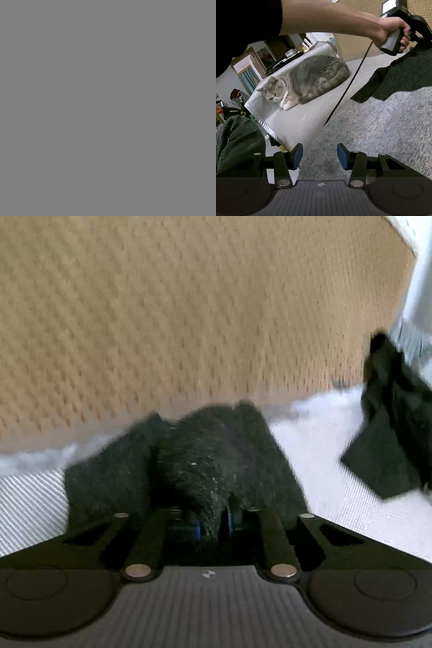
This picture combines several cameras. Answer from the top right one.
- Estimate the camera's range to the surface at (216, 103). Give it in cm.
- 277.0 cm
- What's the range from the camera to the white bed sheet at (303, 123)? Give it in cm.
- 38.9 cm
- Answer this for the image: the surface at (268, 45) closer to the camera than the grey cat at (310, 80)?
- no
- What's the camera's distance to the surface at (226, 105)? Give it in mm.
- 3124 mm
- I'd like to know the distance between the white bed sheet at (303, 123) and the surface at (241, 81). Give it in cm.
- 415.0 cm
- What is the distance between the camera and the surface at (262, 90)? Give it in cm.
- 51.6 cm
